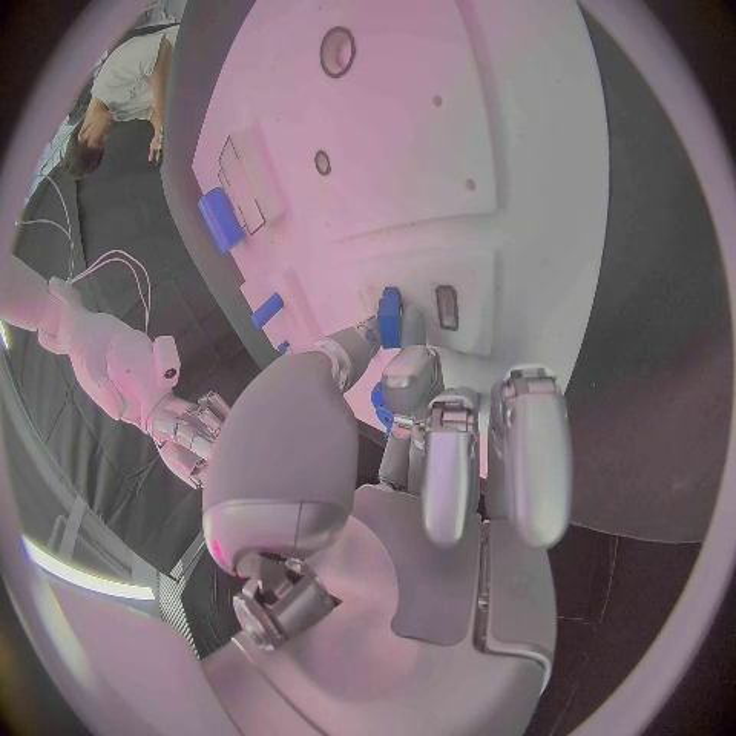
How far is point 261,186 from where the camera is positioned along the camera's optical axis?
0.422 feet

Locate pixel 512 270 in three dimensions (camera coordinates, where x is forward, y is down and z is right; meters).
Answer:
(0.084, -0.039, 0.069)

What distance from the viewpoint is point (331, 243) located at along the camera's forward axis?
0.467 feet

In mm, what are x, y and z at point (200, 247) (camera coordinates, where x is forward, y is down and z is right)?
(354, -226, -396)

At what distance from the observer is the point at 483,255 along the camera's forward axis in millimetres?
85

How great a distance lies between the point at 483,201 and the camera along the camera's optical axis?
0.227 feet

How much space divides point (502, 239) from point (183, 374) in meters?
1.270

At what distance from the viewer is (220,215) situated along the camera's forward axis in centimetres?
17.5

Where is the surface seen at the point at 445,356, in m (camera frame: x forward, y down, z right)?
(0.147, -0.008, 0.053)

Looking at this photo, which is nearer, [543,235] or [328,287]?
[543,235]

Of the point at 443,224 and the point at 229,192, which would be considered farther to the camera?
the point at 229,192

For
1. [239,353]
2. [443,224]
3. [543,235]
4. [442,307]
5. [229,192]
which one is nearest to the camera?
[543,235]

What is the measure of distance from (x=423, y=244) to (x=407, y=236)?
0.035 feet

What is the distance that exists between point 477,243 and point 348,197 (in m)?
0.074

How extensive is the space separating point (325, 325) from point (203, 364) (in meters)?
1.103

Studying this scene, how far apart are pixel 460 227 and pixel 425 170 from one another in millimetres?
28

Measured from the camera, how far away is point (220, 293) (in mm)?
453

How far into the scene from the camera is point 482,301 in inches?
3.85

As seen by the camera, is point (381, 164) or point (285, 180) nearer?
point (381, 164)

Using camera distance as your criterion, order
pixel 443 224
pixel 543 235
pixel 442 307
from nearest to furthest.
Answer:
pixel 543 235
pixel 443 224
pixel 442 307

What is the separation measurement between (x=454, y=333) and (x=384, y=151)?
90 mm

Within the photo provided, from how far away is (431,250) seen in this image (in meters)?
0.103

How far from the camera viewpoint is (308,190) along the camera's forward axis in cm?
11.9
